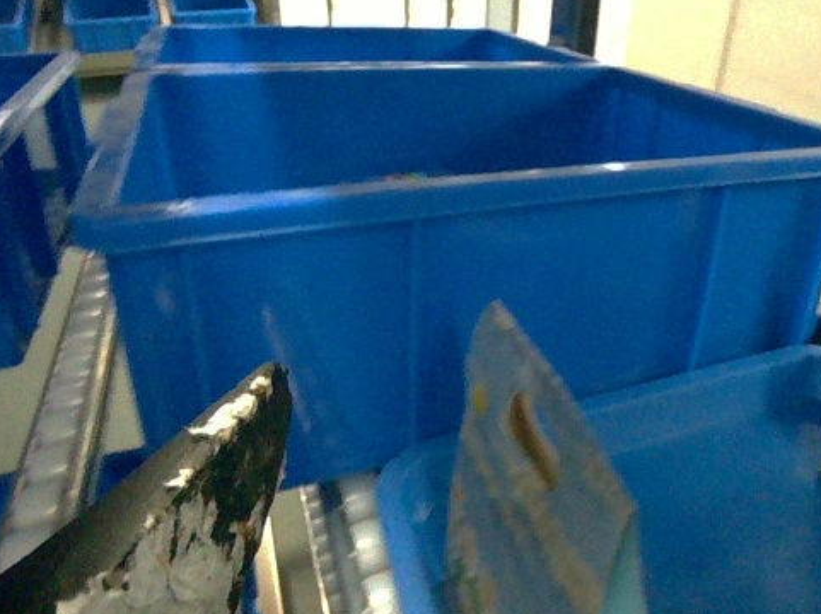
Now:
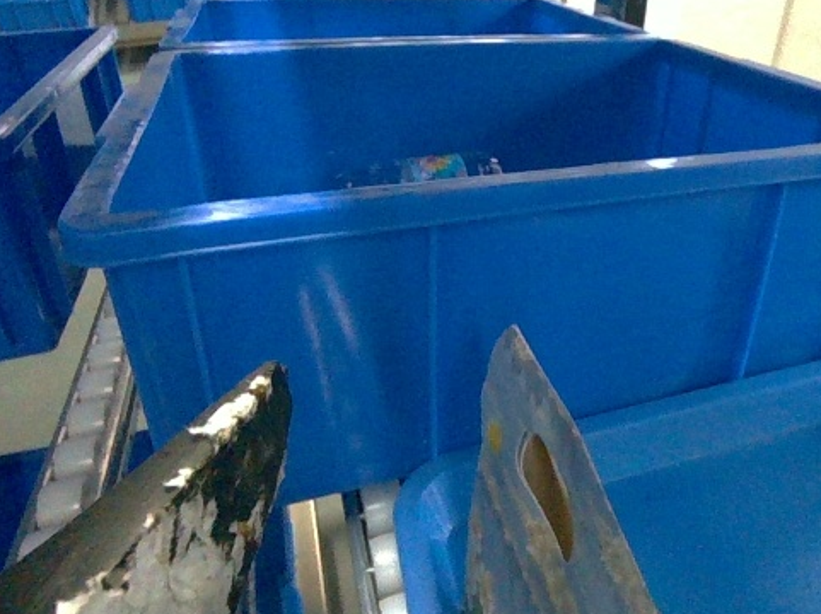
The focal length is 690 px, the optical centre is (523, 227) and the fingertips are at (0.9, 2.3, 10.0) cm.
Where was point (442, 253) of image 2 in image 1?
[422, 247]
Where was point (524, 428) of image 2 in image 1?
[508, 387]
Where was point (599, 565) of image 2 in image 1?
[582, 483]
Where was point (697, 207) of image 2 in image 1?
[649, 207]
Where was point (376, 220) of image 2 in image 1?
[364, 214]
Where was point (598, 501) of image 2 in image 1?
[579, 431]
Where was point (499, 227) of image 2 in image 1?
[473, 223]
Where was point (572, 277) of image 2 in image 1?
[539, 271]
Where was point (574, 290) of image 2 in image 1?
[541, 284]
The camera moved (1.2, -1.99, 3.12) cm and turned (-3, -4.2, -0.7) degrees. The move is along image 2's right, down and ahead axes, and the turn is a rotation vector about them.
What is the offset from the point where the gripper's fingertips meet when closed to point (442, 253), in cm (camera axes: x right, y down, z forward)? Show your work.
In image 1: (422, 247)
Lens distortion: small
Corrected for the turn = (422, 247) rotated by (3, 4.2, 0.7) degrees = (473, 210)
Disparity in y = 210 - 253 = -43 px
Pixels from centre = 210 - 227 = -17 px
Depth = (focal length · move down - pixels from centre · move ahead) / disparity = (690 · (-1.99) - (-17) · 3.12) / (-43) = (-1373.1 - (-53.04)) / (-43) = -1320.06 / (-43) = 30.7 cm
Right of the camera = (x - centre x) · depth / focal length = (442 - 523) · 30.7 / 690 = -3.6 cm
Down from the camera = (y - centre y) · depth / focal length = (253 - 227) · 30.7 / 690 = 1.2 cm
Offset = (right, down, depth) - fingertips = (-3.6, 1.2, 30.7) - (0.9, 2.3, 10.0) = (-4.5, -1.1, 20.7) cm
Between the fingers? no
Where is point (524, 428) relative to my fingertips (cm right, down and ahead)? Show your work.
In image 1: (508, 387)
Lens distortion: small
Corrected for the turn = (508, 387) rotated by (3, 4.2, 0.7) degrees = (557, 350)
Disparity in y = 350 - 428 = -78 px
Pixels from centre = 350 - 227 = 123 px
Depth = (focal length · move down - pixels from centre · move ahead) / disparity = (690 · (-1.99) - 123 · 3.12) / (-78) = (-1373.1 - 383.76) / (-78) = -1756.86 / (-78) = 22.5 cm
Right of the camera = (x - centre x) · depth / focal length = (524 - 523) · 22.5 / 690 = 0.0 cm
Down from the camera = (y - centre y) · depth / focal length = (428 - 227) · 22.5 / 690 = 6.6 cm
Offset = (right, down, depth) - fingertips = (0.0, 6.6, 22.5) - (0.9, 2.3, 10.0) = (-0.9, 4.3, 12.5) cm
Between the fingers? no
